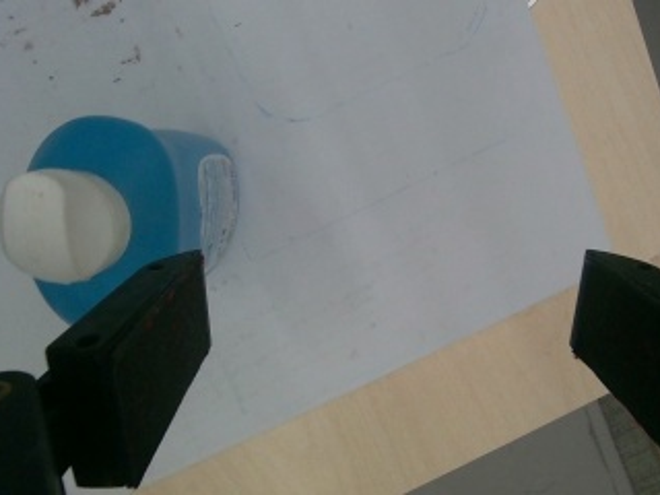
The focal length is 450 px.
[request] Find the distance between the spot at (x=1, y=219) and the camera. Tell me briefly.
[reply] Depth: 4.8 inches.
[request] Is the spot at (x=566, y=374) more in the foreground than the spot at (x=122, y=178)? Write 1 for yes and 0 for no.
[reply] 0
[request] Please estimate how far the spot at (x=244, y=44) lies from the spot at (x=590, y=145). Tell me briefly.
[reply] Best guess: 10.8 inches.
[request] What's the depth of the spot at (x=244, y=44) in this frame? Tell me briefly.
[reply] Roughly 11.9 inches.
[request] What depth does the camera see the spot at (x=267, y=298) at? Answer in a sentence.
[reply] The spot at (x=267, y=298) sits about 13.0 inches away.
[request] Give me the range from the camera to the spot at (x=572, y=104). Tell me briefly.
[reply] Looks like 13.4 inches.
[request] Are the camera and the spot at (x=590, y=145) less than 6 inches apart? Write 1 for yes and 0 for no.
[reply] 0
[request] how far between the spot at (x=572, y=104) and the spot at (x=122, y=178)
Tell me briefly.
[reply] Roughly 13.1 inches in a straight line.
